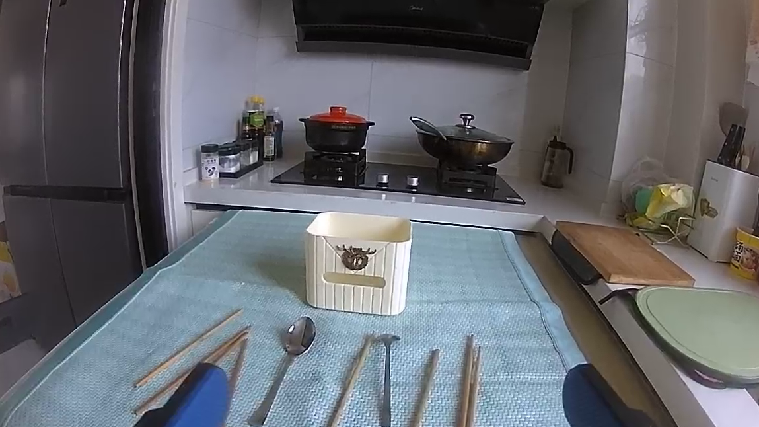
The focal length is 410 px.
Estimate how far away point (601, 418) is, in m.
0.087
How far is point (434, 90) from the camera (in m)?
1.514
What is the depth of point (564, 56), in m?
1.423
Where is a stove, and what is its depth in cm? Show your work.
Pixel: (321, 170)
Endpoints: (297, 164), (506, 183)
Size in the image = √((506 - 297)² + (183 - 164)²) = 210 px
True size ≈ 72.4 cm
Distance from the camera = focal length × true size / size in the image = 410 × 72.4 / 210 = 141.4 cm
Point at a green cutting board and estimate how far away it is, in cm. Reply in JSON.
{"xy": [732, 337], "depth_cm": 46.3}
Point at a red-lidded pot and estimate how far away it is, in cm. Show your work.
Pixel: (335, 131)
Endpoints: (305, 129), (367, 129)
Size in the image = 367 - 305 = 62 px
True size ≈ 20.5 cm
Distance from the camera = focal length × true size / size in the image = 410 × 20.5 / 62 = 135.6 cm
